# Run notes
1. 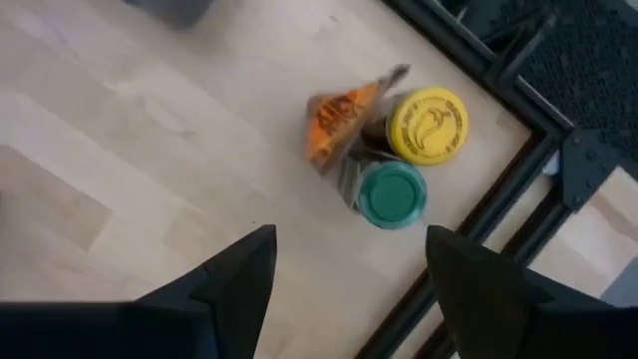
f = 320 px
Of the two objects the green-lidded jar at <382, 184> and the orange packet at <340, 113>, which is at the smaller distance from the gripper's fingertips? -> the green-lidded jar
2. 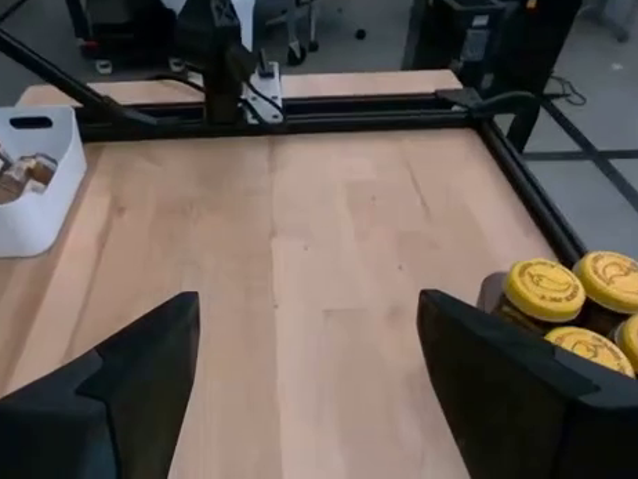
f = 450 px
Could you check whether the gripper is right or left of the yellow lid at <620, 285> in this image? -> left
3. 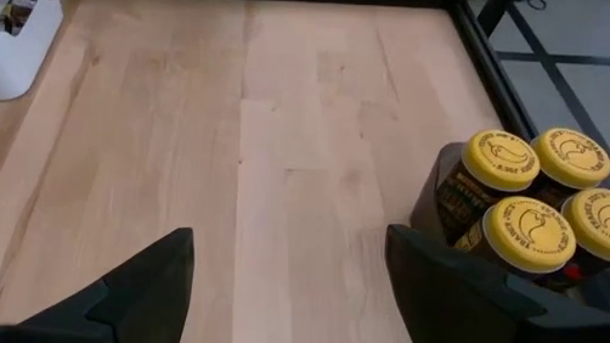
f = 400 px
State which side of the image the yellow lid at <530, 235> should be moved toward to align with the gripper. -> left
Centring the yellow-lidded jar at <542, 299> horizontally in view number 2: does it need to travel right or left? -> left
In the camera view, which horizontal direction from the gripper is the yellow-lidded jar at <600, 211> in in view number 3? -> right
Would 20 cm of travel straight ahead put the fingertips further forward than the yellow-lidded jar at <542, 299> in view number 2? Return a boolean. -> true
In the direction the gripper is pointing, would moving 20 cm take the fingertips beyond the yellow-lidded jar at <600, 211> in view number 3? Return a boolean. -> true
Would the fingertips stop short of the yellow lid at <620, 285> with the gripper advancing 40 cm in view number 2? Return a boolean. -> false
